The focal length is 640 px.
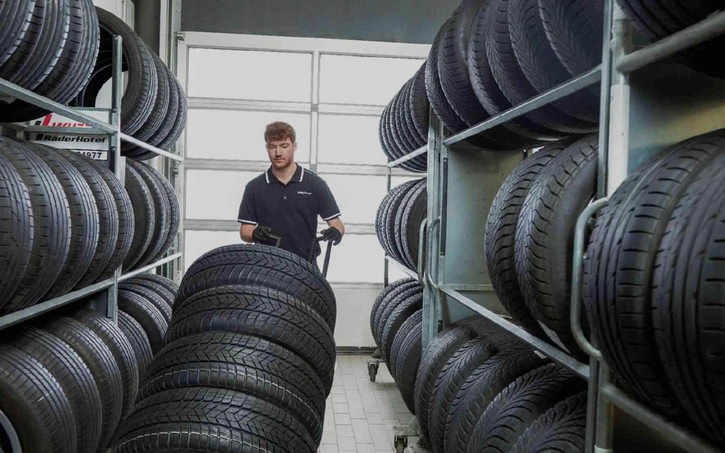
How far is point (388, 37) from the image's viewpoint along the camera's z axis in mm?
6688

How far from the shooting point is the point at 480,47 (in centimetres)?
260

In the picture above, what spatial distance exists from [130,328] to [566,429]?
2.93 m

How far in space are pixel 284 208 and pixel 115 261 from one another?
5.30 feet

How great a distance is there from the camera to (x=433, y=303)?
3.65m

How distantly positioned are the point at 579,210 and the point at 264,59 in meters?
5.34

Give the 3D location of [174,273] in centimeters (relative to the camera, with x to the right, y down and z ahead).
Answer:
(-187, 47, 638)

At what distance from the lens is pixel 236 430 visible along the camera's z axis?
2178 mm

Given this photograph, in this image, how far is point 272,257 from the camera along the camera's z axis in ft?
9.83

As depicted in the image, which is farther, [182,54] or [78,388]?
[182,54]

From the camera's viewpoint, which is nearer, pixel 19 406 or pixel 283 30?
pixel 19 406

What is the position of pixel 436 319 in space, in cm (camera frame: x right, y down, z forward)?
(42, 53, 365)

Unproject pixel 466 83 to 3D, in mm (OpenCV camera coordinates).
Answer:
(466, -641, 2885)

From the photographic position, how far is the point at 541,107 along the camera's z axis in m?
2.21

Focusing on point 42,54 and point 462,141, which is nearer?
point 42,54

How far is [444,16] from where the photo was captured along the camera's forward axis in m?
6.71

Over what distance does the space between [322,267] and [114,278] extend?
1690mm

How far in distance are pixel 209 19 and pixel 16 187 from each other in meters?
4.72

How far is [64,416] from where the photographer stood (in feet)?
8.70

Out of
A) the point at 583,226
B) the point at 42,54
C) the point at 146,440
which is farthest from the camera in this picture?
the point at 42,54

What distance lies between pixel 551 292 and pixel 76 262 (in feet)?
6.88

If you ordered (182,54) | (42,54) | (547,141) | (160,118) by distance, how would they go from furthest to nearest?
(182,54) → (160,118) → (547,141) → (42,54)

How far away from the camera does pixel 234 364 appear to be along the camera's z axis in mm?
2412
